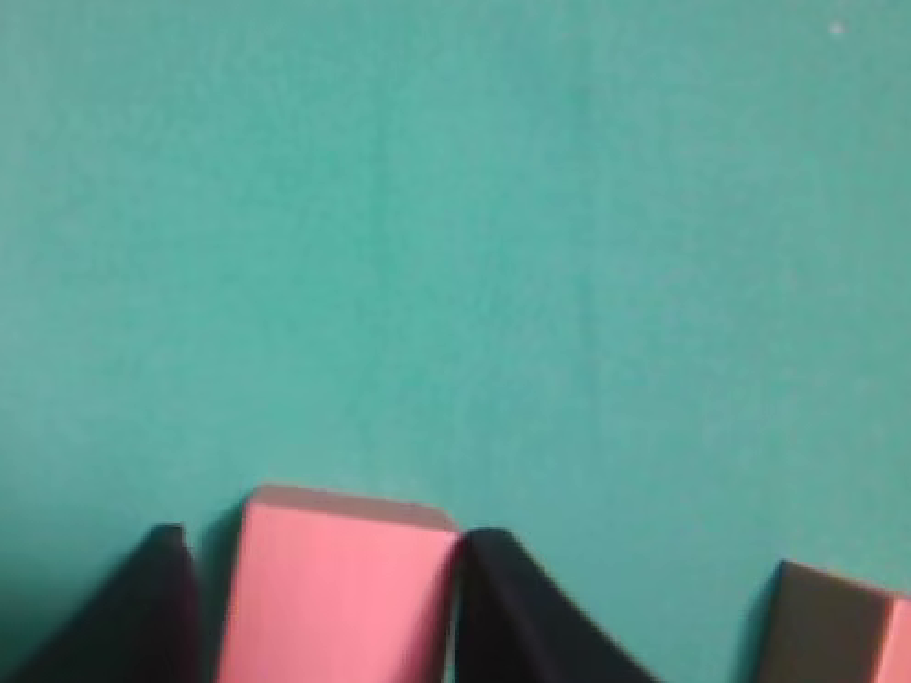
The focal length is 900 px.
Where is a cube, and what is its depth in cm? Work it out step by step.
Location: (331, 625)
Edges: (226, 609), (444, 640)
Apparent span = √((444 - 226)² + (640 - 609)²) = 220 px
Actual span ≈ 2.9 cm
Distance from the camera = focal length × actual span / apparent span = 900 × 2.9 / 220 = 11.9 cm
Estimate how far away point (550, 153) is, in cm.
14.7
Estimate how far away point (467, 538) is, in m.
0.111
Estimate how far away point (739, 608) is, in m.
0.145
